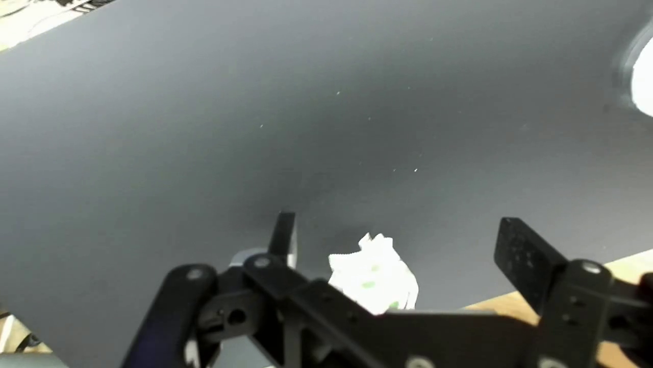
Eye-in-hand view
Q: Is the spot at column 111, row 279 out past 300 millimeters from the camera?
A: Yes.
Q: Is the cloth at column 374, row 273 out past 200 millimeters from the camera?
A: Yes.
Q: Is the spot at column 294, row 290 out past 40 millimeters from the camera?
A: Yes.
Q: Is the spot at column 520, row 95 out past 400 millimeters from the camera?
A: Yes.
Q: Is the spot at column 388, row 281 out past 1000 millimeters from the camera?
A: No.
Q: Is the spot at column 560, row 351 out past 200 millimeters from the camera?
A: No.
